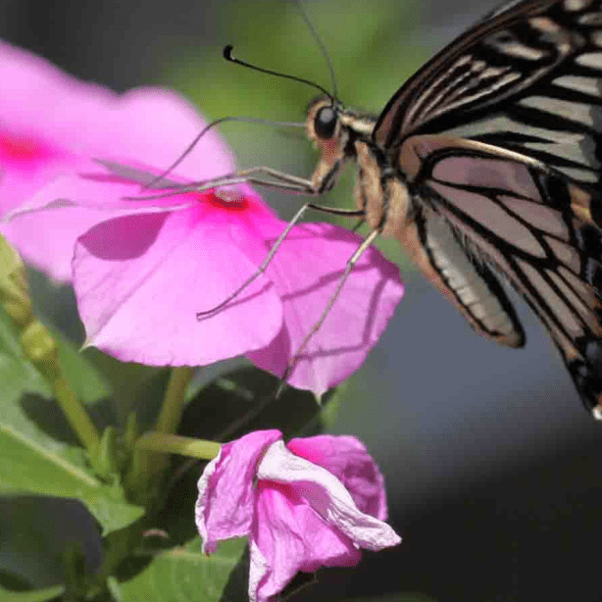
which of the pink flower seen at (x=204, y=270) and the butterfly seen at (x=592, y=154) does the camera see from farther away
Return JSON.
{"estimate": "butterfly"}

